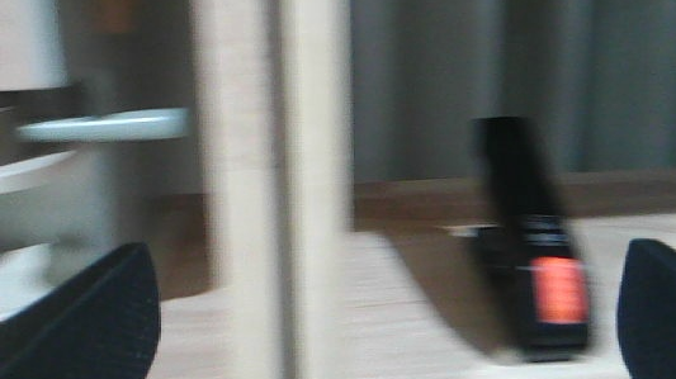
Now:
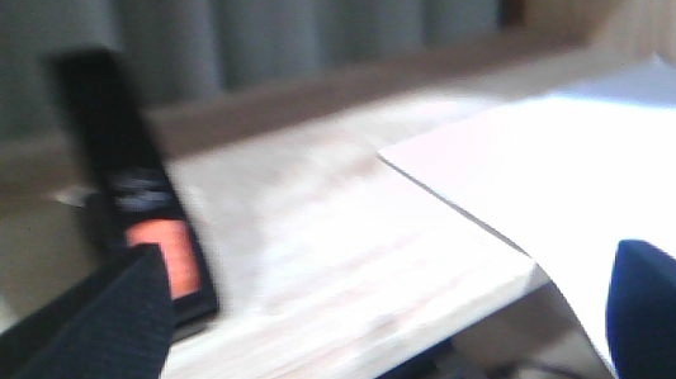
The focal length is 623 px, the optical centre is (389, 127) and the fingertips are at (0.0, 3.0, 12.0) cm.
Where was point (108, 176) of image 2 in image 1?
[517, 215]
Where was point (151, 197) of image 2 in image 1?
[549, 237]
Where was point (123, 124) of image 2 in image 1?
[527, 178]
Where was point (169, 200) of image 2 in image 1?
[565, 243]
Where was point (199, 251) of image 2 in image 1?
[588, 290]
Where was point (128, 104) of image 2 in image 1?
[533, 164]
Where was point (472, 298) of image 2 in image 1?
out of view
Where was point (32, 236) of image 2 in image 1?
[432, 252]
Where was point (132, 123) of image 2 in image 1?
[533, 178]
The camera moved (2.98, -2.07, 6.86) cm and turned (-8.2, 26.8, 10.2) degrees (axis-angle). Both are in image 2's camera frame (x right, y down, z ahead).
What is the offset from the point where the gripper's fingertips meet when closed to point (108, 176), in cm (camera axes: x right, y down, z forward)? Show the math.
Same point in image 1: (517, 215)
Lens distortion: small
Corrected for the turn = (517, 215) rotated by (8.2, -26.8, -10.2) degrees = (227, 127)
Parallax in x = 227 - 108 = 119 px
Pixels from centre = 227 - 389 = -162 px
Depth = (focal length * move right - pixels from centre * move ahead) / parallax = (623 * 2.98 - (-162) * 6.86) / 119 = (1856.54 - (-1111.32)) / 119 = 2967.86 / 119 = 24.9 cm
Right of the camera = (x - centre x) * depth / focal length = (108 - 389) * 24.9 / 623 = -11.2 cm
Down from the camera = (y - centre y) * depth / focal length = (176 - 127) * 24.9 / 623 = 2.0 cm
From the fingertips = (right, down, depth) - fingertips = (-11.2, 2.0, 24.9) - (0.0, 3.0, 12.0) = (-11.2, -1.0, 12.9) cm
Would the fingertips close on that exact spot? no
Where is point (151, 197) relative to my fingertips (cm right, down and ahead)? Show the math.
Same point in image 1: (549, 237)
Lens distortion: small
Corrected for the turn = (549, 237) rotated by (8.2, -26.8, -10.2) degrees = (262, 142)
Parallax in x = 262 - 151 = 111 px
Pixels from centre = 262 - 389 = -127 px
Depth = (focal length * move right - pixels from centre * move ahead) / parallax = (623 * 2.98 - (-127) * 6.86) / 111 = (1856.54 - (-871.22)) / 111 = 2727.76 / 111 = 24.6 cm
Right of the camera = (x - centre x) * depth / focal length = (151 - 389) * 24.6 / 623 = -9.4 cm
Down from the camera = (y - centre y) * depth / focal length = (197 - 127) * 24.6 / 623 = 2.8 cm
From the fingertips = (right, down, depth) - fingertips = (-9.4, 2.8, 24.6) - (0.0, 3.0, 12.0) = (-9.4, -0.2, 12.6) cm
Would the fingertips close on that exact spot? no
